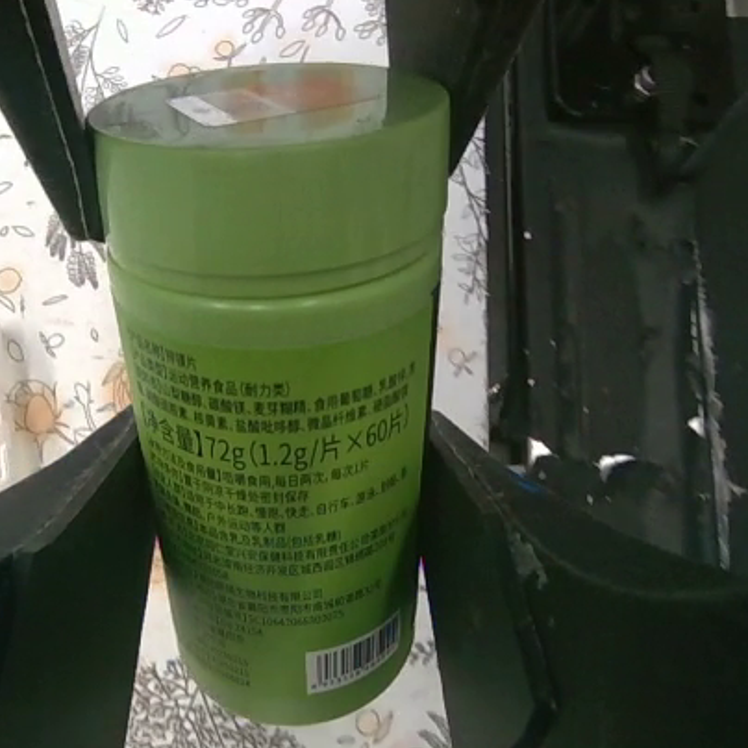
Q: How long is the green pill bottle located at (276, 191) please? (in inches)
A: About 4.3 inches, I think.
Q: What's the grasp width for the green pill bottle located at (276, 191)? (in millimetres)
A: The green pill bottle located at (276, 191): about 43 millimetres.
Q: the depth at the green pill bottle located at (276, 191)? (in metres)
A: Approximately 0.080 metres.
